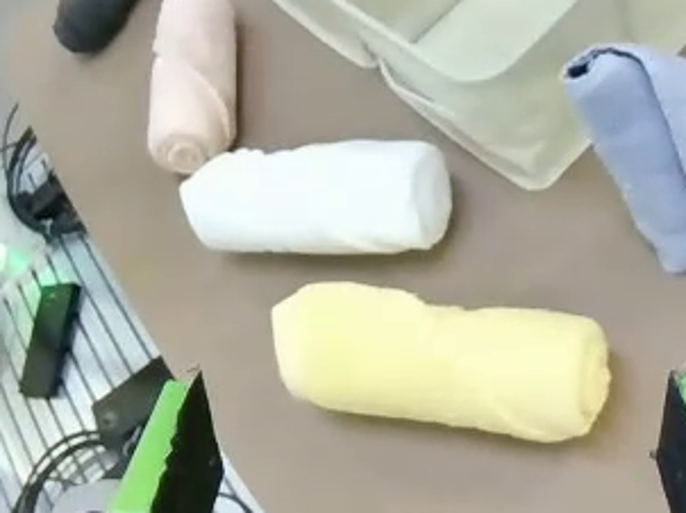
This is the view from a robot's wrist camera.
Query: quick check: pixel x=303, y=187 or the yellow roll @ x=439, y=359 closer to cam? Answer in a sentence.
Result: Of pixel x=303, y=187 and the yellow roll @ x=439, y=359, the one in front from the camera's view is the yellow roll @ x=439, y=359.
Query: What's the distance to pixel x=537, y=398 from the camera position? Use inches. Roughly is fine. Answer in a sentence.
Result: From the viewpoint of this photo, pixel x=537, y=398 is 19 inches away.
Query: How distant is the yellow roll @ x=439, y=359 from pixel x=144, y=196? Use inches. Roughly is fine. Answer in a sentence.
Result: The straight-line distance between pixel x=144, y=196 and the yellow roll @ x=439, y=359 is 17 inches.
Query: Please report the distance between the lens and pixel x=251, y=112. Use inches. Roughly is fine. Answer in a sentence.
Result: Seen from the camera, pixel x=251, y=112 lies at a depth of 32 inches.
